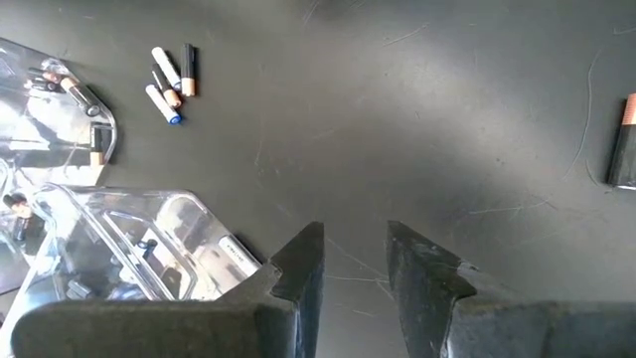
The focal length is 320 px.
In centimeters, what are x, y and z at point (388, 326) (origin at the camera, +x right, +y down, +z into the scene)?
(4.8, 10.6, 23.2)

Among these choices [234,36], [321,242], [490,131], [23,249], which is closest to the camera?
[321,242]

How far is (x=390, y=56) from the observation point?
219 millimetres

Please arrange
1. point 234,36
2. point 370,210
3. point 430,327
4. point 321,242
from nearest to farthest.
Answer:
point 430,327 → point 321,242 → point 370,210 → point 234,36

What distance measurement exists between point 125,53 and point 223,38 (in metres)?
0.120

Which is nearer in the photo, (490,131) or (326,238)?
(490,131)

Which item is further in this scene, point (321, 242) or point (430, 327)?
point (321, 242)

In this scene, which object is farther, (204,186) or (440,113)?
(204,186)

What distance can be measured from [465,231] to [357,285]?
0.284 feet

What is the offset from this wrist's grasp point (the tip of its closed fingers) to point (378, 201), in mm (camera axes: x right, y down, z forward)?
(29, -4, 120)

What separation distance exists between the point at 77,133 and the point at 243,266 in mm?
250

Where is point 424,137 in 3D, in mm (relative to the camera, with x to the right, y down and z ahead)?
(68, -28, 214)

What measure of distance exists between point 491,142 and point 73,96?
38.6cm

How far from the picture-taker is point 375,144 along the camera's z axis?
22.7cm

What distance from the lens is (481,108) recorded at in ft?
0.656

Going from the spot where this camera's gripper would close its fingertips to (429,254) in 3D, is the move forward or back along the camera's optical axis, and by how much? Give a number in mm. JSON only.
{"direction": "back", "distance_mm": 30}

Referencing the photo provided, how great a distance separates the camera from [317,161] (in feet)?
0.803

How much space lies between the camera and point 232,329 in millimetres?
36

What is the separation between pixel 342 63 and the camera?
0.762ft

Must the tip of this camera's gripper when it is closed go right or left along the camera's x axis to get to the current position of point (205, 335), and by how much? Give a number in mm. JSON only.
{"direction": "left", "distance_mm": 24}

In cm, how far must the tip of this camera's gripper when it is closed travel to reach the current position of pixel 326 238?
14.0

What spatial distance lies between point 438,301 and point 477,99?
17.1cm

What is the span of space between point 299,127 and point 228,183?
8.2 cm

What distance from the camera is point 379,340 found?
0.236 meters

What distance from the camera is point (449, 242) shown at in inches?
8.37

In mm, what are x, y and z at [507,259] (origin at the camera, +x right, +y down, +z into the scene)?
(116, 49, 200)

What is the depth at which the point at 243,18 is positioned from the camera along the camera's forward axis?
263mm
